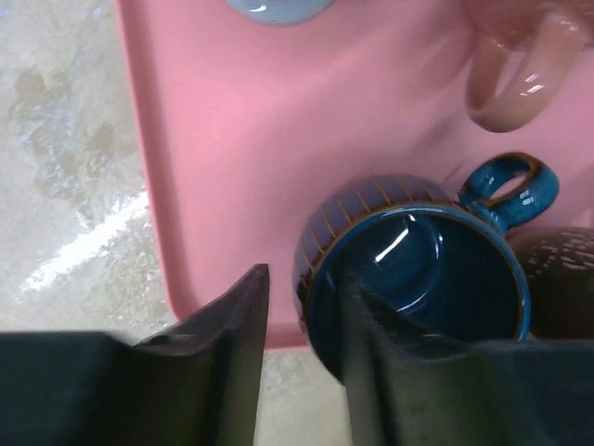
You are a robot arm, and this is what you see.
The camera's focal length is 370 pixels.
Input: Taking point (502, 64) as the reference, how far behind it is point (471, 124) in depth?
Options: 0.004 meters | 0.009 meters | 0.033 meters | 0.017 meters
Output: 0.033 meters
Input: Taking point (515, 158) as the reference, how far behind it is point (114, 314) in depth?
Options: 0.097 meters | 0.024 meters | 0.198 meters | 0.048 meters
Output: 0.048 meters
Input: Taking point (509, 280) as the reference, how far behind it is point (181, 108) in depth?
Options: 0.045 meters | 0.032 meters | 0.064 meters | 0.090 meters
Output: 0.032 meters
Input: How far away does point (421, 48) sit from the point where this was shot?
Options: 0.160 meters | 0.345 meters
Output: 0.160 meters
